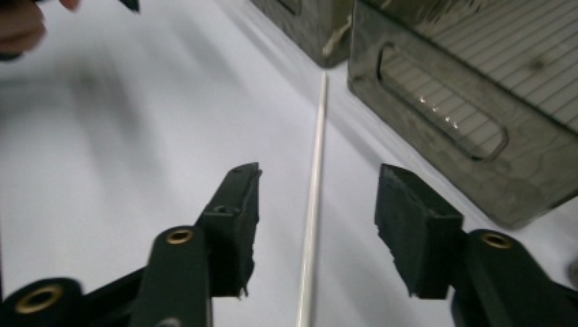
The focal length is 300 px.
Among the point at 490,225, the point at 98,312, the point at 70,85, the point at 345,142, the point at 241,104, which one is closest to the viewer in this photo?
the point at 98,312

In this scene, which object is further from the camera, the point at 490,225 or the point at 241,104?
the point at 241,104

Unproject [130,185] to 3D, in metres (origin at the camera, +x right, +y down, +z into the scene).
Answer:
(-0.114, 0.016, 0.212)

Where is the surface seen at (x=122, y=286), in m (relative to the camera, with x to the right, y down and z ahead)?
(-0.036, 0.026, 0.063)

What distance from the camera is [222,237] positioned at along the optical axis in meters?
0.070

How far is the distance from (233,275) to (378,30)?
0.156 m

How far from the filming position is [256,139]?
22.0cm

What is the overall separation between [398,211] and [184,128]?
193 millimetres

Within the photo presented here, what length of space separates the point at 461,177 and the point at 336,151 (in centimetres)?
7.8

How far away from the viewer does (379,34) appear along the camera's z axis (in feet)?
0.556

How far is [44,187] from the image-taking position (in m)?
0.219

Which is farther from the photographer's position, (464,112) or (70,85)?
(70,85)

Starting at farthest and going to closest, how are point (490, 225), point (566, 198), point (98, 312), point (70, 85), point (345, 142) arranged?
1. point (70, 85)
2. point (345, 142)
3. point (490, 225)
4. point (566, 198)
5. point (98, 312)

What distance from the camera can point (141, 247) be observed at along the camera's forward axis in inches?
7.32

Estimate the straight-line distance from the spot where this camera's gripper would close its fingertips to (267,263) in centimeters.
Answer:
8.2

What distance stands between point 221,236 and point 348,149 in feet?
0.494

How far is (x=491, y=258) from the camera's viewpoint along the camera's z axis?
6.1 centimetres

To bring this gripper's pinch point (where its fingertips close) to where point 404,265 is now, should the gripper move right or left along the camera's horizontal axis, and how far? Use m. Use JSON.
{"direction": "right", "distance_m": 0.023}

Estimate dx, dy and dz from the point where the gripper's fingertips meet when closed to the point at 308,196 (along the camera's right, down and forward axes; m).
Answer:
(0.004, 0.015, 0.079)

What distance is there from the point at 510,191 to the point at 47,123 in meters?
0.342

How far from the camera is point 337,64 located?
0.252 metres

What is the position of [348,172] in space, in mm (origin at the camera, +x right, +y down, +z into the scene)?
(40, 6, 197)

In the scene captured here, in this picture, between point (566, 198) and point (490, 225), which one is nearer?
point (566, 198)

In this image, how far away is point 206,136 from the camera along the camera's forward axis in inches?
8.95

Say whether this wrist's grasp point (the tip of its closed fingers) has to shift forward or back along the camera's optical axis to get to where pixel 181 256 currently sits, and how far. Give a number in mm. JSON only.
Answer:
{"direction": "back", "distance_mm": 51}

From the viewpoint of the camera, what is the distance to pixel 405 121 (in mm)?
192

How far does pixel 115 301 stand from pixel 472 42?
0.296 meters
